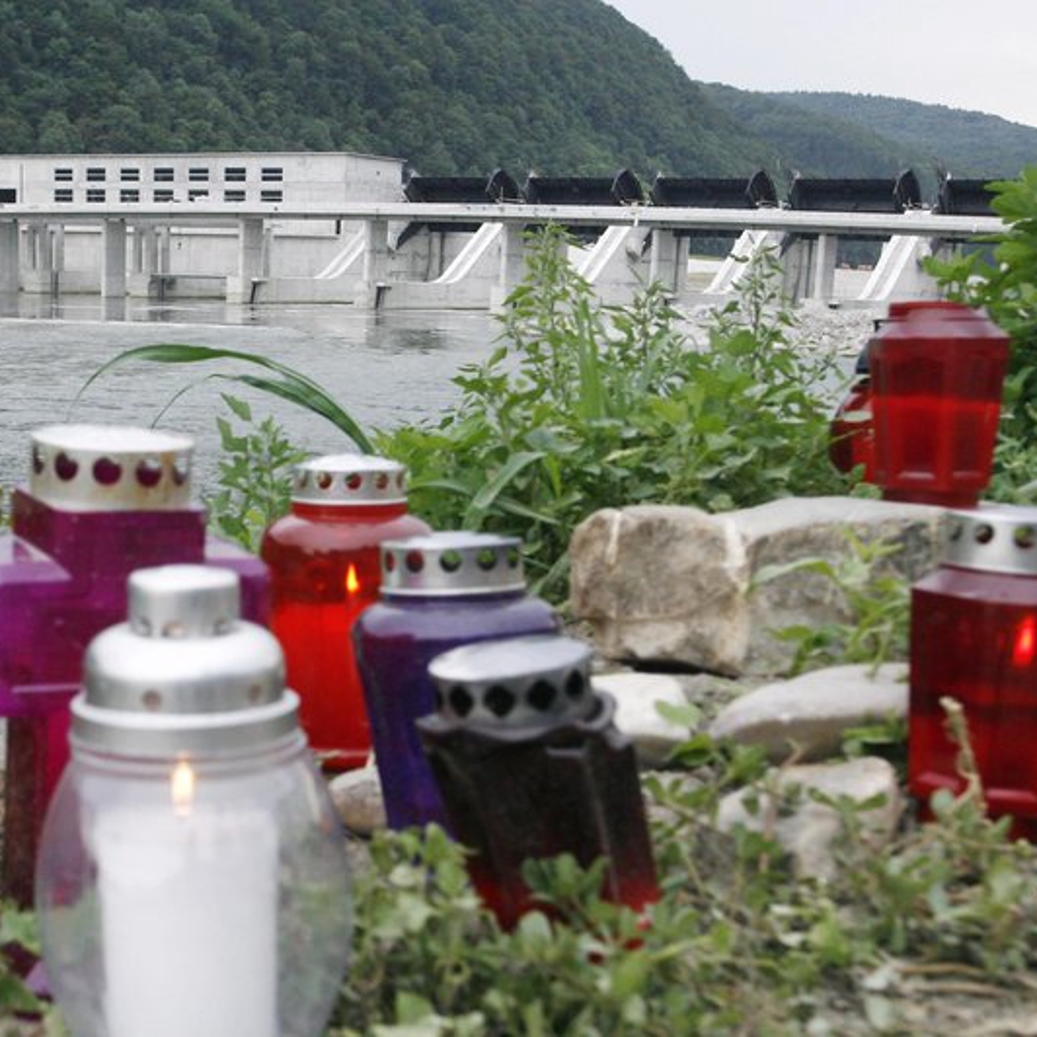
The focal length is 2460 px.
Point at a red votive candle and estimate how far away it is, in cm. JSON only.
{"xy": [334, 587], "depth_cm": 135.2}
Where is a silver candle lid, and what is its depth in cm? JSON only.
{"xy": [184, 671], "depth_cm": 98.1}
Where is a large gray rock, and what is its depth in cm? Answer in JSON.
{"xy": [718, 568], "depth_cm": 149.6}
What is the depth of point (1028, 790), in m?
1.21
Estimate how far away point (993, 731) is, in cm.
121.1
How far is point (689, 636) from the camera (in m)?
1.50
